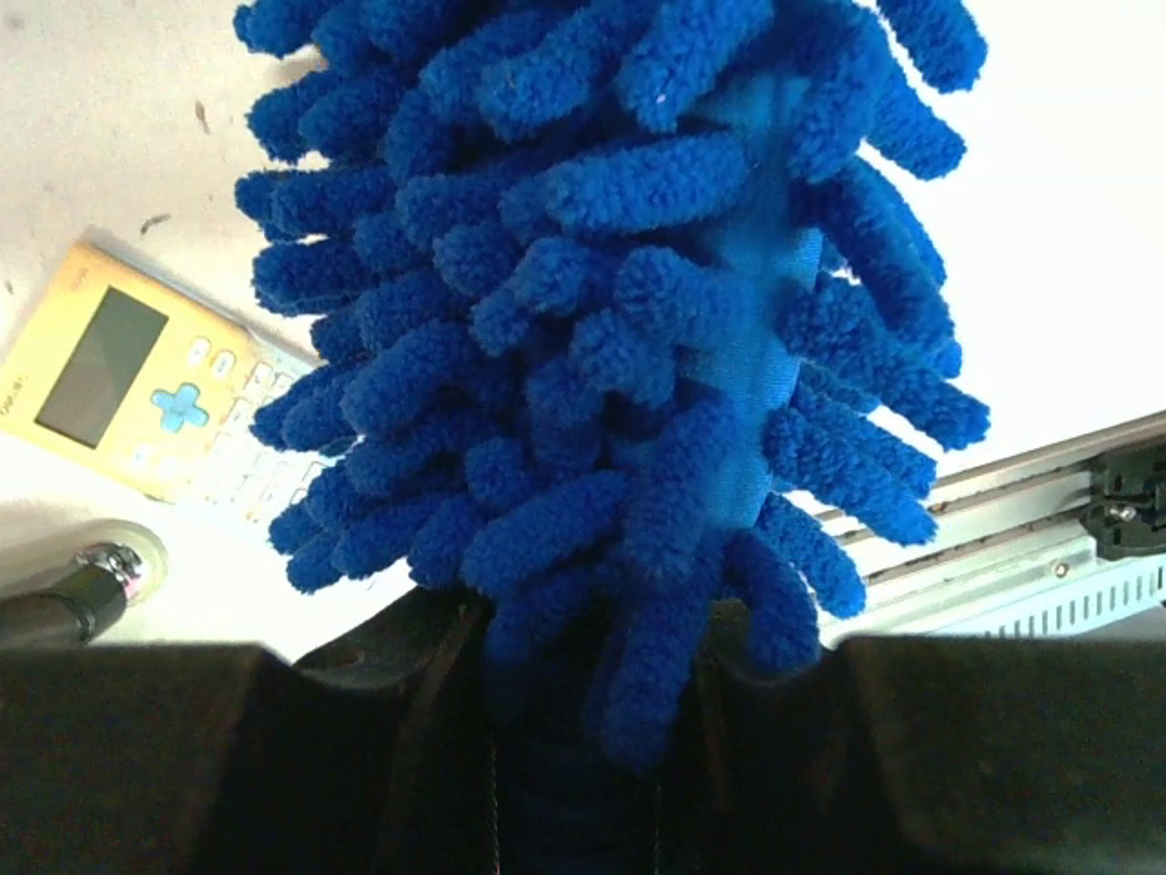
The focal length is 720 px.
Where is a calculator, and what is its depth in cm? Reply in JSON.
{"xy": [128, 378], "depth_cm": 27.2}
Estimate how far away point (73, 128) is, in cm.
26.3
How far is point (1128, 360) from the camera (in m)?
0.43
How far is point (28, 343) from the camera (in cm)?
26.1
